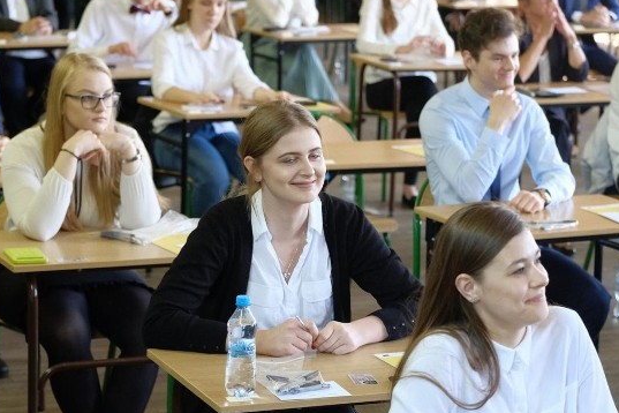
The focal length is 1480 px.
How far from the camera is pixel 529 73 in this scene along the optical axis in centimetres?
708

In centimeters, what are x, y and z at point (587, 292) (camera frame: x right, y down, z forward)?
(87, 27, 464)

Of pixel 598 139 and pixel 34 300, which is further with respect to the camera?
pixel 598 139

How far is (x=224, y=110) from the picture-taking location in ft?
20.6

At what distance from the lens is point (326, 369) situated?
3189mm

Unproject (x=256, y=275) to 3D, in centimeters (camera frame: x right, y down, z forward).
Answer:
(-12, 16, 344)

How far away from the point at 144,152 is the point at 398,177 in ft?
13.7

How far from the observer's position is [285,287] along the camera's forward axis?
3.45 metres

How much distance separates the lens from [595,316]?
4648 millimetres

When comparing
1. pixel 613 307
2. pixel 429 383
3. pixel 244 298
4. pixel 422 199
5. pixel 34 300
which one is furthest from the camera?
pixel 613 307

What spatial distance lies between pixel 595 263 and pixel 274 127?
8.73 feet

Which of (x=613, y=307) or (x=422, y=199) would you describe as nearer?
(x=422, y=199)

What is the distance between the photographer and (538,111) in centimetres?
502

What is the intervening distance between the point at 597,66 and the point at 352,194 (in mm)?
1491

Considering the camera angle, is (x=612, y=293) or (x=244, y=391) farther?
(x=612, y=293)

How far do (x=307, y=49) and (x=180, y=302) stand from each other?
5.72 meters

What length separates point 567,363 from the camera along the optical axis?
9.11 ft

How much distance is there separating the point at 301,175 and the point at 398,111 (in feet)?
14.2

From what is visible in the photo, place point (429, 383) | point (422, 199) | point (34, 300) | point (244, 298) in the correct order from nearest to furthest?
point (429, 383)
point (244, 298)
point (34, 300)
point (422, 199)

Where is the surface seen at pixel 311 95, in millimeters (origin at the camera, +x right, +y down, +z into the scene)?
(14, -657, 8738)

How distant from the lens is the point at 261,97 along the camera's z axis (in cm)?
658

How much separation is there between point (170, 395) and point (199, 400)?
103 millimetres

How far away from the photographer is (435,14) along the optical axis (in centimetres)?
833
